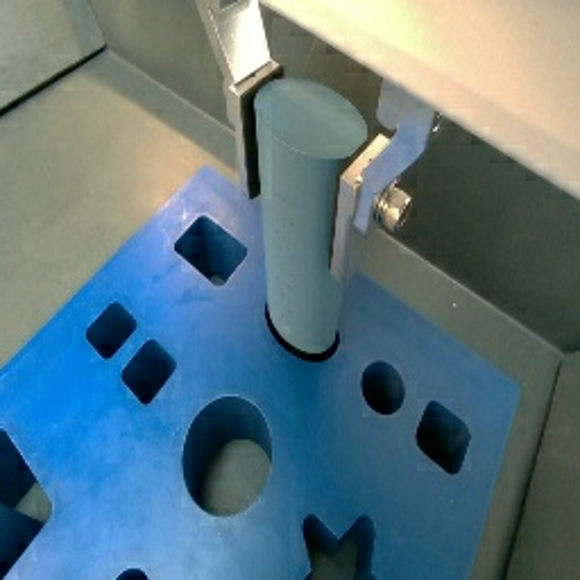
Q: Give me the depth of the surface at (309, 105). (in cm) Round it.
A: around 13 centimetres
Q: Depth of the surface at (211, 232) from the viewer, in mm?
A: around 251 millimetres
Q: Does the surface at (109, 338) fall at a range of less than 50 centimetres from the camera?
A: yes
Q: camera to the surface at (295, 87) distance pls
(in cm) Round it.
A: around 13 centimetres
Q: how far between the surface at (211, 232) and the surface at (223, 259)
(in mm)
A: around 18 millimetres
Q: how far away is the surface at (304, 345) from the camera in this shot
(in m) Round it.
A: around 0.17 metres
